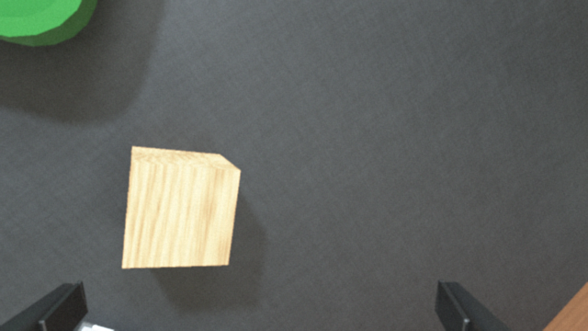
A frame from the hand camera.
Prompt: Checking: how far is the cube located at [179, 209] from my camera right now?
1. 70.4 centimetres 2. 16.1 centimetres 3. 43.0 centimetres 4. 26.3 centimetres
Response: 2

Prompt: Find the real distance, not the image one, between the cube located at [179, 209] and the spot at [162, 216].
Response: 0.8 centimetres

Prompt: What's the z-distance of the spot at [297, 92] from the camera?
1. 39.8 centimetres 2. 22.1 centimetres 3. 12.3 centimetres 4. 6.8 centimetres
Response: 2

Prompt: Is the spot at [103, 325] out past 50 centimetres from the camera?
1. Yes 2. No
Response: 2

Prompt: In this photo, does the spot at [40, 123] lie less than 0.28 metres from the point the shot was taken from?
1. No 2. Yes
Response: 2

